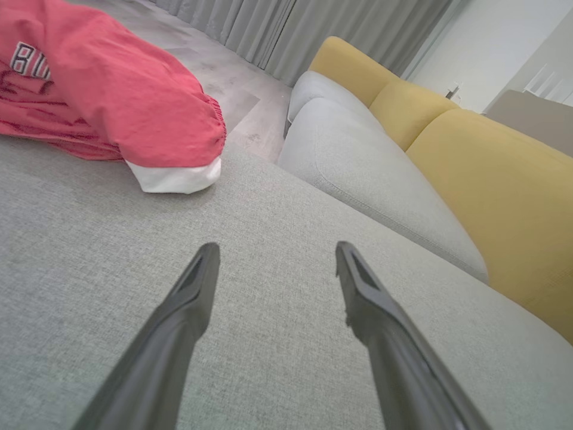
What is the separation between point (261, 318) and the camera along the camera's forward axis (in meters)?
0.20

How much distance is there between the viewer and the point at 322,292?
0.801ft

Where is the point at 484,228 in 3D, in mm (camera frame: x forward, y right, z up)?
(892, 602, -41)

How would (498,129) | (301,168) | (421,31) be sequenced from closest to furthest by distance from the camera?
(301,168)
(498,129)
(421,31)

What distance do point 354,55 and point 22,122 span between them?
9.235ft

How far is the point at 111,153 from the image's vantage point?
0.23 metres

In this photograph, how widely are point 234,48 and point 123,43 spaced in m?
3.61

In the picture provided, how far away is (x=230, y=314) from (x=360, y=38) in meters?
3.71

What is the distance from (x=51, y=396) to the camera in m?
0.12

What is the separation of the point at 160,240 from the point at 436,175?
1.31 meters

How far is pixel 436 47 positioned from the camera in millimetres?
2822

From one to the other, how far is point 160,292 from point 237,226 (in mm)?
97

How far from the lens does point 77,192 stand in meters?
0.20

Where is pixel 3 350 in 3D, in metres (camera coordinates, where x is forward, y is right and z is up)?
(0.118, -0.126, -0.060)

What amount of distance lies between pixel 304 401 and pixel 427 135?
1622 mm

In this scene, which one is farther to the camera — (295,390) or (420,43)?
(420,43)

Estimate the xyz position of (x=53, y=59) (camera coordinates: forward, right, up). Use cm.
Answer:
(18.8, -15.6, 10.4)

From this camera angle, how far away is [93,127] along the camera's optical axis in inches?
7.98

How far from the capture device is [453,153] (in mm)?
1250

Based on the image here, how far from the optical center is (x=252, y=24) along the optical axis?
10.522ft

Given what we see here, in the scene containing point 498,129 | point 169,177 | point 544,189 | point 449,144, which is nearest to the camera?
point 169,177

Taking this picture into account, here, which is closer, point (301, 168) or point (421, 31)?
point (301, 168)

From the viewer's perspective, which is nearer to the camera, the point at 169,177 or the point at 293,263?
the point at 169,177
